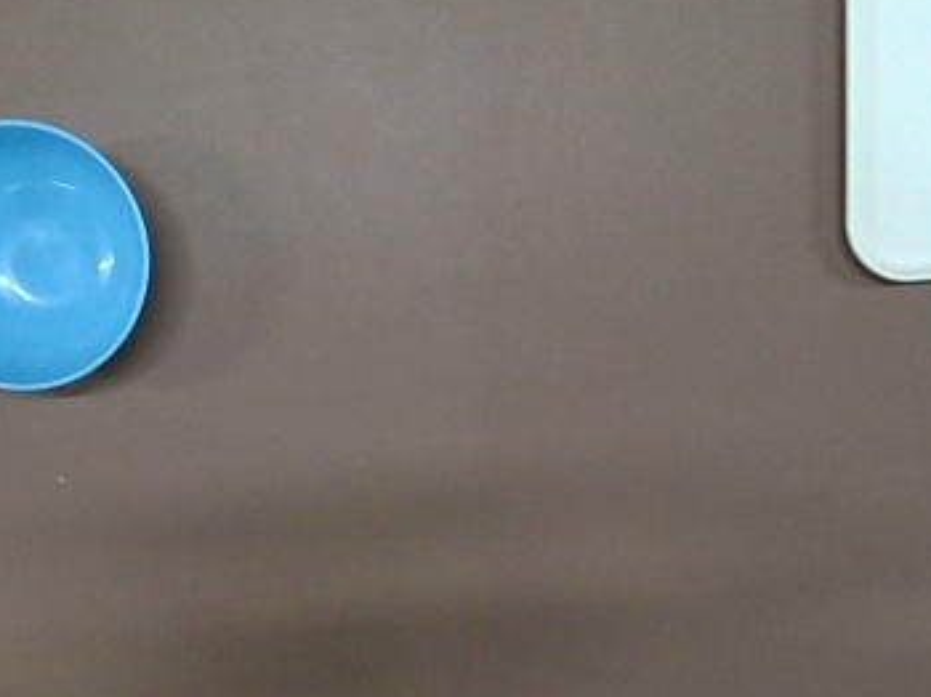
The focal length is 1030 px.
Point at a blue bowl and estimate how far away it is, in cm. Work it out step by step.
Pixel: (19, 262)
Opposite edges: (18, 121), (18, 389)
Apparent span = 389 − 121 = 268 px
Actual span ≈ 13.6 cm
Depth = focal length × actual span ÷ apparent span = 1030 × 13.6 ÷ 268 = 52.3 cm
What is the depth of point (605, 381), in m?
0.57
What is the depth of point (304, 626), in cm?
60.3
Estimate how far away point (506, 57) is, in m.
0.54
